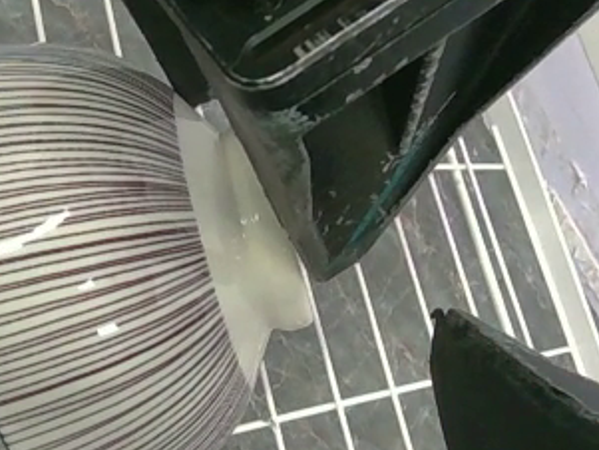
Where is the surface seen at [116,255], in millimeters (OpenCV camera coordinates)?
(-30, 5, 124)

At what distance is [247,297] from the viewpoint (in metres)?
0.15

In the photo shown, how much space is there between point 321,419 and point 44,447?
19.5 centimetres

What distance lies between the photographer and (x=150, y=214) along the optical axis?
13.1 cm

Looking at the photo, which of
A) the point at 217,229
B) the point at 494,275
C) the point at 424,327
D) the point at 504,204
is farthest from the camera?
the point at 504,204

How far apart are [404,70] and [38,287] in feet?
0.21

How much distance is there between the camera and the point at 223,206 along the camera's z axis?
0.15 metres

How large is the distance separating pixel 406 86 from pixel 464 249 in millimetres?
292

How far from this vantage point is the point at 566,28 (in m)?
0.12

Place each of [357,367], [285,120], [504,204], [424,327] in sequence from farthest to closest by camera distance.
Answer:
[504,204] > [424,327] > [357,367] > [285,120]

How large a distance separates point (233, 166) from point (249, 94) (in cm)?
7.1

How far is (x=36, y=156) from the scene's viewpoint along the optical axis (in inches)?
4.86

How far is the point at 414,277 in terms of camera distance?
1.199 ft

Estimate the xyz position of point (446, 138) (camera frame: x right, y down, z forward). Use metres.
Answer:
(0.025, -0.015, 0.138)

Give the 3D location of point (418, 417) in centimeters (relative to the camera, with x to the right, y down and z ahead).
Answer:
(5.0, 8.2, 33.5)

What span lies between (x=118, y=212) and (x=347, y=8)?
0.06m

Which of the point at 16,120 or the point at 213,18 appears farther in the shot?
the point at 16,120

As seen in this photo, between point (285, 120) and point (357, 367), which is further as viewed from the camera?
point (357, 367)

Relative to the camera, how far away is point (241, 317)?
145 millimetres

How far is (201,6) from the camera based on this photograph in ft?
0.29

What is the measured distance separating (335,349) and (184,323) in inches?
7.73

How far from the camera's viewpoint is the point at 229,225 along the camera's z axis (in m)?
0.15

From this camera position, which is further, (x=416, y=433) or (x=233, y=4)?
(x=416, y=433)
